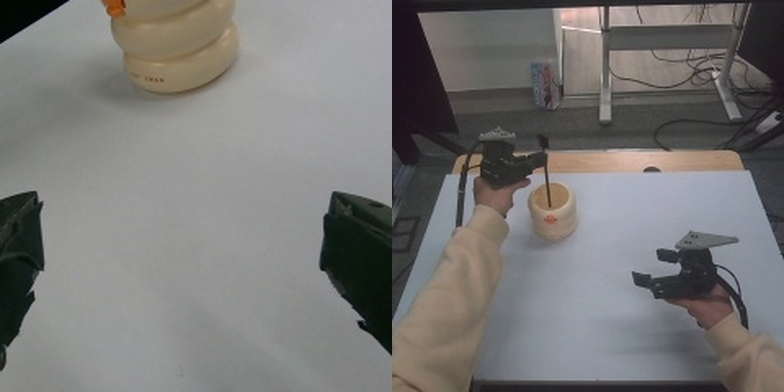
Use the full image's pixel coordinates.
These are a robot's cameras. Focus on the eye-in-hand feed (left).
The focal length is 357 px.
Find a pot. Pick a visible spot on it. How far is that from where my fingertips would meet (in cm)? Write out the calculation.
Where the fingertips would meet: at (176, 216), depth: about 11.2 cm
Pot: at (178, 43), depth: about 26.3 cm
Ahead = object depth - fingertip depth = 26.3 - 11.2 = 15.1 cm
Right of the fingertips: about 1.4 cm
Down from the fingertips: about -12.0 cm
Total distance = sqrt(ahead^2 + right^2 + down^2) = sqrt(15.1^2 + 1.4^2 + (-12.0)^2) = 19.3 cm
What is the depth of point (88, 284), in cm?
20.6
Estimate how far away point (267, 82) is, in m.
0.281
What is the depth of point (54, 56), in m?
0.414
